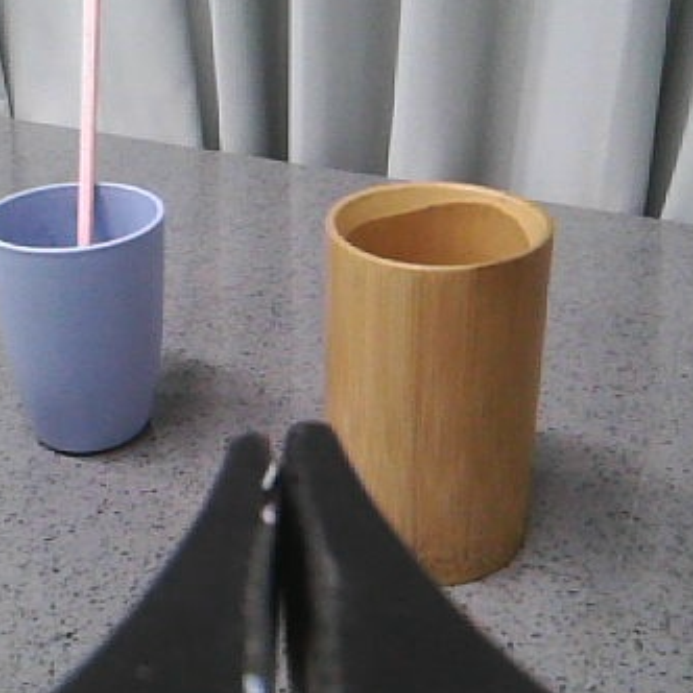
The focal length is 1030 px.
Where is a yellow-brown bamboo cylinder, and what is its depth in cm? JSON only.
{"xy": [399, 380], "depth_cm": 34.3}
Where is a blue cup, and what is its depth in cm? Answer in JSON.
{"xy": [76, 307], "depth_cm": 41.3}
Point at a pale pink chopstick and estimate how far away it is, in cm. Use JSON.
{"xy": [94, 19], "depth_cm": 46.9}
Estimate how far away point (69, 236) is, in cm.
47.3
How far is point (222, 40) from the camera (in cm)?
81.9
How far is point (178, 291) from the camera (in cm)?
60.6
